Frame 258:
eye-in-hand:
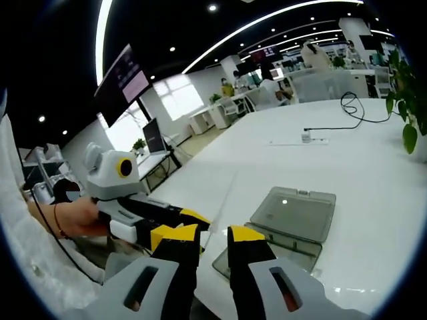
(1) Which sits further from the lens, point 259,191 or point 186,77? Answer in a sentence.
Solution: Measured from the camera, the farther of point 186,77 and point 259,191 is point 186,77.
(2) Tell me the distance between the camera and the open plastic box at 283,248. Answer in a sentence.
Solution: The range from the camera to the open plastic box at 283,248 is 21.2 centimeters.
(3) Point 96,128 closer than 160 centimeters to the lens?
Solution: no
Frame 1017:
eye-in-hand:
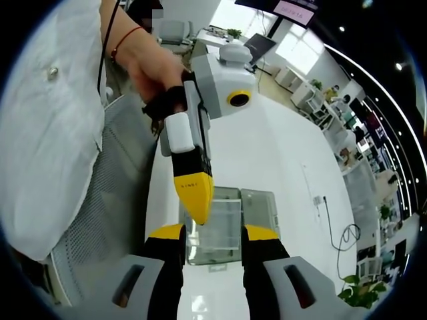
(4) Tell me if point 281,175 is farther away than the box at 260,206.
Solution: yes
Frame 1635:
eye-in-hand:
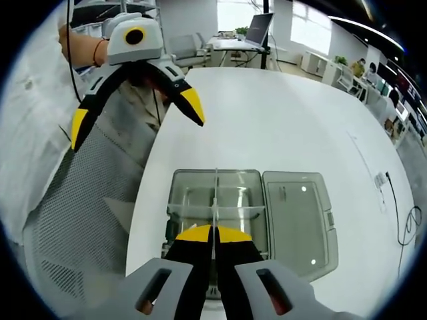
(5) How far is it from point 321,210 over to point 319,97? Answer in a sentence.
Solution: Point 321,210 and point 319,97 sit about 51.8 centimeters from each other.
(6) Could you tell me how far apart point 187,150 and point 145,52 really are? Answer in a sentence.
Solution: Point 187,150 and point 145,52 sit about 19.3 centimeters from each other.
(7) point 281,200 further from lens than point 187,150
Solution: no
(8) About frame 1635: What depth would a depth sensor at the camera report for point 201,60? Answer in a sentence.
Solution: The range from the camera to point 201,60 is 196.1 centimeters.
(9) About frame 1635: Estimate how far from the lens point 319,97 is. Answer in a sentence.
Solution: The camera is separated from point 319,97 by 42.4 centimeters.
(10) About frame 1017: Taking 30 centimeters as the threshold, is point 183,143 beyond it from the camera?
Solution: no
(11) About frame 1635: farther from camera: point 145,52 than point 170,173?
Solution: no
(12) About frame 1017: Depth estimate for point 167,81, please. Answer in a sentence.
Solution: The camera depth at point 167,81 is 11.9 centimeters.
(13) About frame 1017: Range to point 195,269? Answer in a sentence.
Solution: The depth of point 195,269 is 23.1 centimeters.
